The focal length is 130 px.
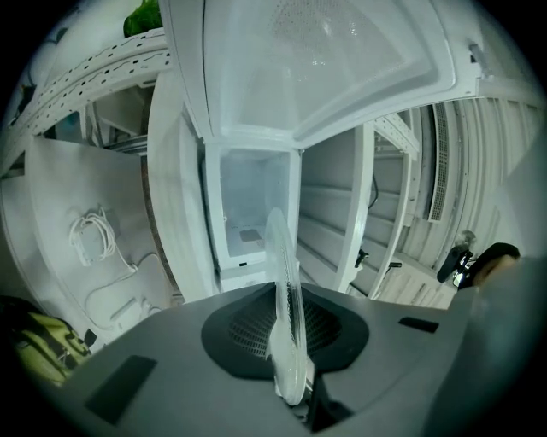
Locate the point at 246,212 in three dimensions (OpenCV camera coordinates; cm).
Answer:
(-14.7, -2.9, 57.4)

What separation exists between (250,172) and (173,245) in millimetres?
423

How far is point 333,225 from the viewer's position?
1.433 ft

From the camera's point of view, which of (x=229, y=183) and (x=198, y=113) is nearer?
(x=198, y=113)

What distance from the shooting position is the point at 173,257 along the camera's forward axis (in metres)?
0.191

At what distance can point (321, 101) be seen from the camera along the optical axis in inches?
5.36

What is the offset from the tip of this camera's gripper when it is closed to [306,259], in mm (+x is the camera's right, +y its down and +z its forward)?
(123, 146, 483)

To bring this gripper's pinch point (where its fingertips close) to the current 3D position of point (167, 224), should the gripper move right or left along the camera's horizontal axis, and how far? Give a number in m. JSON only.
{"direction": "left", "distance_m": 0.193}

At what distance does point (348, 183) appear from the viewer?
0.356 m

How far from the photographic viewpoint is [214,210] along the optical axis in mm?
306

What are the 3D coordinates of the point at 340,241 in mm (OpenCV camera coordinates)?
(203, 78, 398)

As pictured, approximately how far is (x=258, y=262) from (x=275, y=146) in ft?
1.077

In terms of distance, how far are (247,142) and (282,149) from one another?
0.314 feet

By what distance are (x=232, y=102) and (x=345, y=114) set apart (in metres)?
0.167

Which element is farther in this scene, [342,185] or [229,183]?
[229,183]

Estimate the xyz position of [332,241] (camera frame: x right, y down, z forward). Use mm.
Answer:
(190, 81, 433)

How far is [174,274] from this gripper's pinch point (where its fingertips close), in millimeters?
238

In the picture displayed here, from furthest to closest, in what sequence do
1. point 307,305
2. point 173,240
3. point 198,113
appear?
point 173,240 > point 198,113 > point 307,305

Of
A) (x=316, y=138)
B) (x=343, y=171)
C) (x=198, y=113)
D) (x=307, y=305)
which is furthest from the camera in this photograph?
(x=343, y=171)

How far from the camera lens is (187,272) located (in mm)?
212

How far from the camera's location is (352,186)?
1.114 feet

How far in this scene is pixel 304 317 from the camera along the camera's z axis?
9.1cm

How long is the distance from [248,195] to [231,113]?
392 millimetres

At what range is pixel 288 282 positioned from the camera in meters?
0.101

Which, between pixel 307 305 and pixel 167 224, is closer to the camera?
pixel 307 305

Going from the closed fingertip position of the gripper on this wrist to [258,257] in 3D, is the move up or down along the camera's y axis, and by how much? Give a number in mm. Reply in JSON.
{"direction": "down", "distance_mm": 63}

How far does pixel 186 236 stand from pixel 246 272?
0.207 metres
